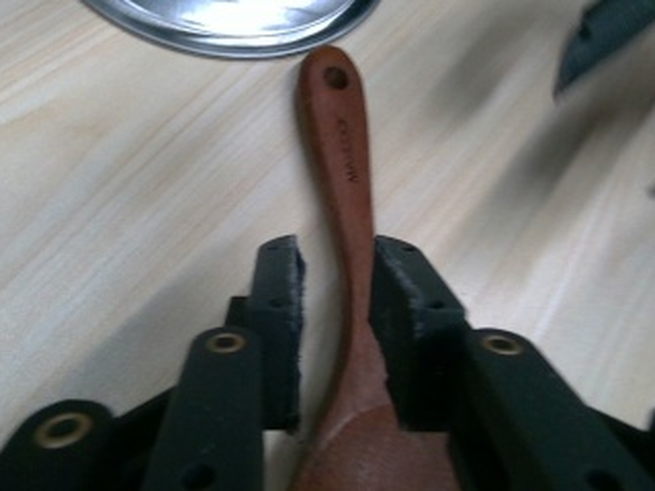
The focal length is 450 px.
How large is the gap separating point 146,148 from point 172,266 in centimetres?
4.2

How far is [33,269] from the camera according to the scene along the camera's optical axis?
123mm

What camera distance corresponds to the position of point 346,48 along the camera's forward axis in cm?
17.9

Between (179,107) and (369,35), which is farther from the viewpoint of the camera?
(369,35)

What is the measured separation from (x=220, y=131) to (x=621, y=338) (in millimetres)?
162

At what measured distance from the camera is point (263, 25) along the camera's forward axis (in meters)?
0.169

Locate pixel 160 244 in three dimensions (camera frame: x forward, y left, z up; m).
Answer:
(0.135, 0.052, 0.000)

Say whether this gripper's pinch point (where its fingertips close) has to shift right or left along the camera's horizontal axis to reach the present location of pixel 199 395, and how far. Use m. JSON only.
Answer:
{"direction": "left", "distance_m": 0.019}

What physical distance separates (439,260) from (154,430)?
11.7 cm

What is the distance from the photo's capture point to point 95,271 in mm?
128

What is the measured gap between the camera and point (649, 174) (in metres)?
0.198

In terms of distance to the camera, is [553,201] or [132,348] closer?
[132,348]

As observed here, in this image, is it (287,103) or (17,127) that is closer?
(17,127)

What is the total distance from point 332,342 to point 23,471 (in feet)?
0.320

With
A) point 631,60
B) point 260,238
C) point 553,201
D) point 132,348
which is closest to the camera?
point 132,348

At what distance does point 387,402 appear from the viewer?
0.414 feet

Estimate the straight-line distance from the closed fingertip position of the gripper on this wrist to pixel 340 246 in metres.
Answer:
0.029

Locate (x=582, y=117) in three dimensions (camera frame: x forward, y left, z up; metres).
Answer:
(0.200, -0.110, 0.056)

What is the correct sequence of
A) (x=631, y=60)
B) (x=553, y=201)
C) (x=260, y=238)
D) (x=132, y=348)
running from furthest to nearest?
1. (x=631, y=60)
2. (x=553, y=201)
3. (x=260, y=238)
4. (x=132, y=348)

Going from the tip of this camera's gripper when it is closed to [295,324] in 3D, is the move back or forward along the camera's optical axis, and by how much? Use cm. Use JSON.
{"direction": "back", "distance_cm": 3.6}

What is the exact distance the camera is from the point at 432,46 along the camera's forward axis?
191mm

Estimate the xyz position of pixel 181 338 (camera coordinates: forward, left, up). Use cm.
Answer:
(12.8, 4.3, -2.7)

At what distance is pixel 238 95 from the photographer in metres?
0.159

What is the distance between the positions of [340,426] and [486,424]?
6.9 centimetres

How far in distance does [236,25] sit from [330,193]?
79mm

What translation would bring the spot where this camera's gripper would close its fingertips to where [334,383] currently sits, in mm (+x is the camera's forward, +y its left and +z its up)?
(16, 0, -33)

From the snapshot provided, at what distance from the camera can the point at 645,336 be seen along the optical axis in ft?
0.561
